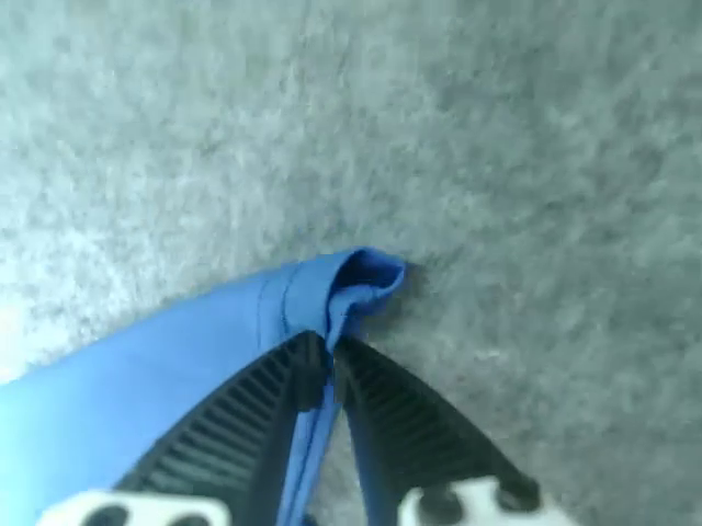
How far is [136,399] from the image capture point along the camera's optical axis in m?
0.134

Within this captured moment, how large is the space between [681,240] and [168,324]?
12.9 cm

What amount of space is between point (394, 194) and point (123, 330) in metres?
0.080

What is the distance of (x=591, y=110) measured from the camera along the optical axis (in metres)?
0.112

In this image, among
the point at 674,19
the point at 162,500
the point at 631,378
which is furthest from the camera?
the point at 631,378

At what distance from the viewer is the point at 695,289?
12.1cm

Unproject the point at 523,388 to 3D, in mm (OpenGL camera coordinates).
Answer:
(46, -33, -130)

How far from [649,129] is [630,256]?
0.097ft

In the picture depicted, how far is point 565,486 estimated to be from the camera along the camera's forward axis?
136mm

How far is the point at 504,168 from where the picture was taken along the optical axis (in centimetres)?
11.6

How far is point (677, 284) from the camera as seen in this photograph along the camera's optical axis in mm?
121

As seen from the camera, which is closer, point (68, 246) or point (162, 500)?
point (162, 500)

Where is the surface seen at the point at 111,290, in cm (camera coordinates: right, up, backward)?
(-6.4, -0.7, -13.3)

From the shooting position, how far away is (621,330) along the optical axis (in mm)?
125

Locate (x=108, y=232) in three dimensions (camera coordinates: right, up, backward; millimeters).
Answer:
(-63, 8, -129)

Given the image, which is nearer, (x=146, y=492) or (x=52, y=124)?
(x=146, y=492)

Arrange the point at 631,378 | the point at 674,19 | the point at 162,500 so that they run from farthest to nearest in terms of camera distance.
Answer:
the point at 631,378, the point at 674,19, the point at 162,500

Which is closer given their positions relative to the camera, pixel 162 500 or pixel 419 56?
pixel 162 500

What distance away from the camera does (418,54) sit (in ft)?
0.366

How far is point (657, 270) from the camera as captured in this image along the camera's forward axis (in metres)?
0.121

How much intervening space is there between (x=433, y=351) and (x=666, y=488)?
7.5 centimetres

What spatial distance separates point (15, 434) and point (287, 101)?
4.70 inches
